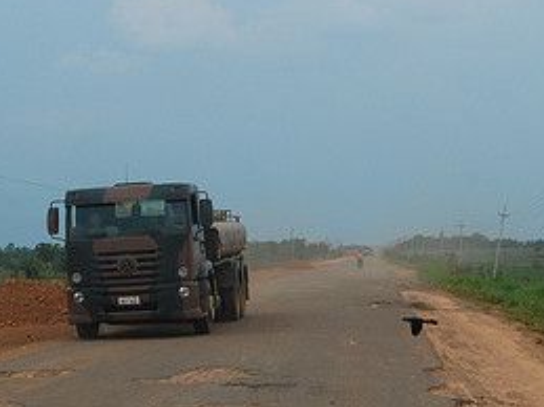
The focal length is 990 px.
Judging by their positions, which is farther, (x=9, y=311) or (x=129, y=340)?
(x=9, y=311)

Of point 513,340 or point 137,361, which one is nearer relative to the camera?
point 137,361

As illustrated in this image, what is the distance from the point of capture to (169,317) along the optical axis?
17.6 metres

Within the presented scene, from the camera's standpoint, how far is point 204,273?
60.0 ft

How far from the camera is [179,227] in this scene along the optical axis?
17771mm

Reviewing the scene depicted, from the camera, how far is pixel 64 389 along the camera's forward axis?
1072 cm

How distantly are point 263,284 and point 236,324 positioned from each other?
83.9 ft

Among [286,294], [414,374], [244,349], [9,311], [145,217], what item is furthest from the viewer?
[286,294]

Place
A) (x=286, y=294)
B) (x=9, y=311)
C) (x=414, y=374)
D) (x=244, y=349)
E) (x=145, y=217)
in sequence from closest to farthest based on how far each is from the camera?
(x=414, y=374), (x=244, y=349), (x=145, y=217), (x=9, y=311), (x=286, y=294)

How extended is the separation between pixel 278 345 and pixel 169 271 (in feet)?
9.91

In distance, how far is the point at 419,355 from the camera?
14.3 metres

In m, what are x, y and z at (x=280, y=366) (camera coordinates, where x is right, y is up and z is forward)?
(0.10, -2.08, 12.62)

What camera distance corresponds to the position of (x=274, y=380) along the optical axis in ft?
36.7

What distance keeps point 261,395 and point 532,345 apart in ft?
29.4

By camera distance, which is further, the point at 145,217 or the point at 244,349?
the point at 145,217

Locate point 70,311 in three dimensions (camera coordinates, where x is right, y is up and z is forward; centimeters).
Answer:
(-372, -200, 1794)

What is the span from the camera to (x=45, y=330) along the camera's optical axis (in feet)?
69.0

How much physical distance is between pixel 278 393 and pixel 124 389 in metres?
1.71

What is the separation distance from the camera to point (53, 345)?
55.9ft

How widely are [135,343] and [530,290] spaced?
20937 mm

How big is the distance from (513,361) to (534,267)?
205ft

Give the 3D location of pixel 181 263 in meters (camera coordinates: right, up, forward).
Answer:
(-1.62, -1.08, 17.63)

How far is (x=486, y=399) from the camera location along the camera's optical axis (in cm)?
1036
